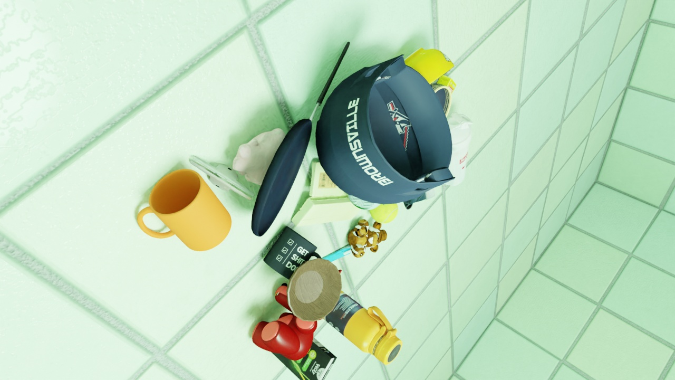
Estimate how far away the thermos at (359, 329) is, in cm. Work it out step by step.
Edge pixels: (337, 302), (398, 353)
Real span across the view ≈ 17.2 cm
Span in the image = √((398 − 337)² + (353 − 302)²) = 80 px
Focal length ≈ 480 px
Distance from the camera = focal length × real span / span in the image = 480 × 17.2 / 80 = 103.2 cm
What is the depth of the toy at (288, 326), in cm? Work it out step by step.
Edge pixels: (287, 285), (253, 343)
Real span across the view ≈ 13.7 cm
Span in the image = √((287 − 253)² + (343 − 285)²) = 67 px
Distance from the camera = focal length × real span / span in the image = 480 × 13.7 / 67 = 98.1 cm
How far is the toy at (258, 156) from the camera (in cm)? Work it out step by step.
Edge pixels: (278, 128), (251, 182)
Real span across the view ≈ 9.3 cm
Span in the image = √((278 − 251)² + (182 − 128)²) = 60 px
Distance from the camera = focal length × real span / span in the image = 480 × 9.3 / 60 = 74.4 cm
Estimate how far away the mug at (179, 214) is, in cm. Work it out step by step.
Edge pixels: (151, 190), (228, 234)
Real span across the view ≈ 12.4 cm
Span in the image = √((228 − 151)² + (234 − 190)²) = 89 px
Distance from the camera = focal length × real span / span in the image = 480 × 12.4 / 89 = 66.9 cm
